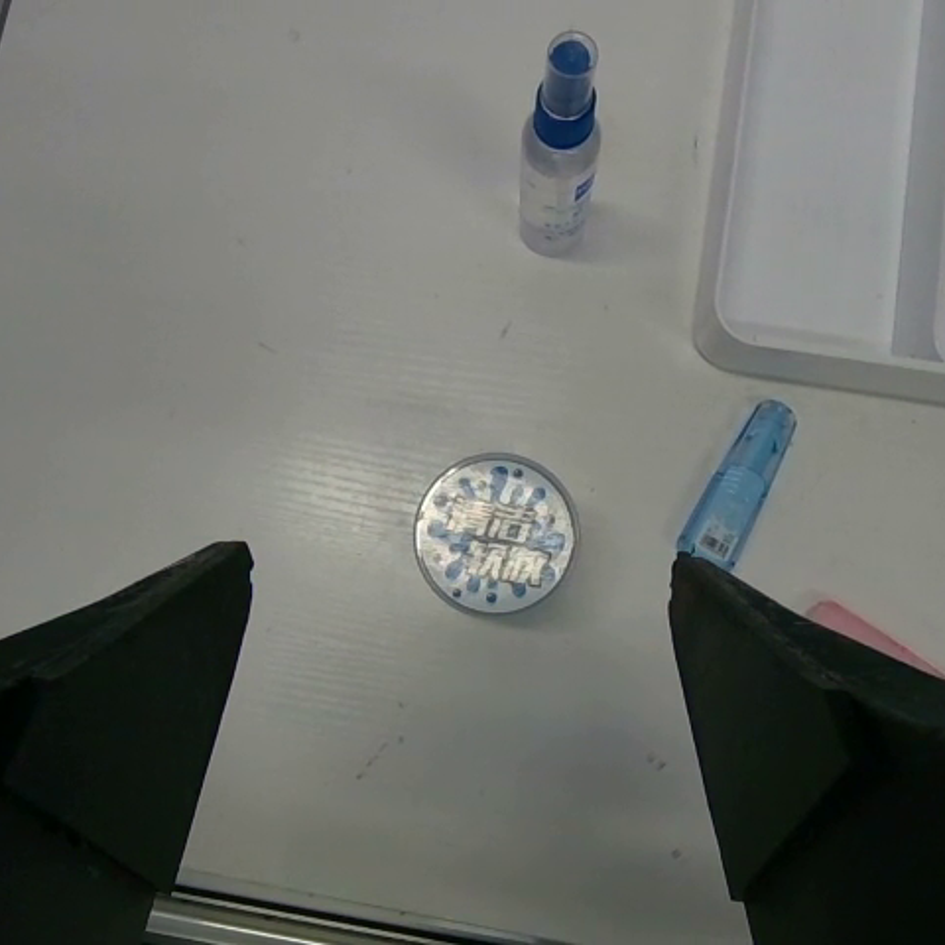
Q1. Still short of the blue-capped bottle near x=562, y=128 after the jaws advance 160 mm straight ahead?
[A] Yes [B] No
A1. [A] Yes

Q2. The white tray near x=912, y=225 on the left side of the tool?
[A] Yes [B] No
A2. [B] No

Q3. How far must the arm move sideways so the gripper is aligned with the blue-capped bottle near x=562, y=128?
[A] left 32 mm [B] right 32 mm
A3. [B] right 32 mm

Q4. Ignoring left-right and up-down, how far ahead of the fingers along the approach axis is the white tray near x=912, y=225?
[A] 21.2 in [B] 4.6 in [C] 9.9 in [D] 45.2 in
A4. [C] 9.9 in

